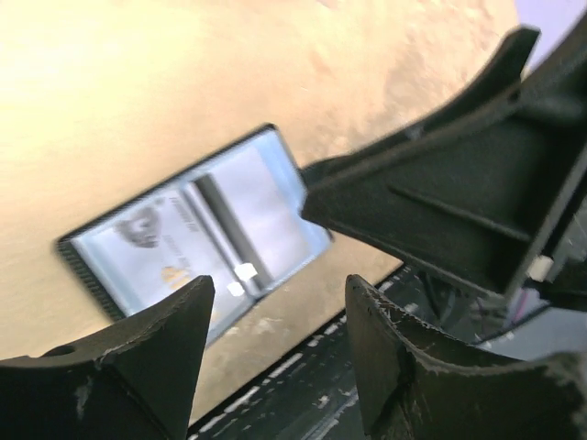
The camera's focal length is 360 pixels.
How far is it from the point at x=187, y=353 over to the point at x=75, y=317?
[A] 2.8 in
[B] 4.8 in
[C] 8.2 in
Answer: B
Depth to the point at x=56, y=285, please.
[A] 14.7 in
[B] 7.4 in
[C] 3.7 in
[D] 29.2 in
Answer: B
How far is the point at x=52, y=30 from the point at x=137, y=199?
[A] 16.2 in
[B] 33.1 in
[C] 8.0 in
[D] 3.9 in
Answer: D
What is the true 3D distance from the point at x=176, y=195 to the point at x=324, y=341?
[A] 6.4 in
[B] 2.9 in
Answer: A
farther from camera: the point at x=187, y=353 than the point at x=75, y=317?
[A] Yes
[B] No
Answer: B
